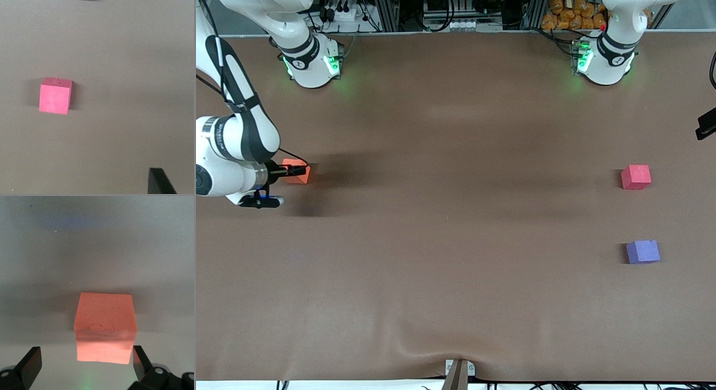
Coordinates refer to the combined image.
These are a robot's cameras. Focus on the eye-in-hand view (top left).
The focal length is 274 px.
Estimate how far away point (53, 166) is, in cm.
67.0
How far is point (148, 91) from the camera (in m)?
0.616
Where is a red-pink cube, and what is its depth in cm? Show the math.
Location: (55, 97)
Edge pixels: (53, 112), (57, 77)
Size in pixels = √((57 - 53)² + (112 - 77)²) = 35 px
Actual size ≈ 7.9 cm
Distance from the camera = focal length × actual size / size in pixels = 274 × 7.9 / 35 = 61.8 cm
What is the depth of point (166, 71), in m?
0.604
